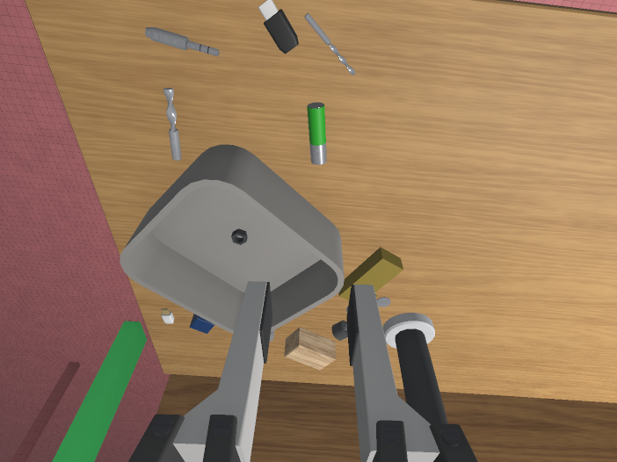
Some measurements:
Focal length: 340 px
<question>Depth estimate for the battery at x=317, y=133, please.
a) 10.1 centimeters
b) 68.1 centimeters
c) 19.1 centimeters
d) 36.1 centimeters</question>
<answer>d</answer>
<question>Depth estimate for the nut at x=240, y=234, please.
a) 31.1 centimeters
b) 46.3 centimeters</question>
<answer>b</answer>
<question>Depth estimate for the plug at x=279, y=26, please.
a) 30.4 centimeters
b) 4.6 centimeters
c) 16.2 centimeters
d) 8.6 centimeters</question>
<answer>a</answer>
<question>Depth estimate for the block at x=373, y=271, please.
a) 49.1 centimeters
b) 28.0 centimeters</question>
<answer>a</answer>
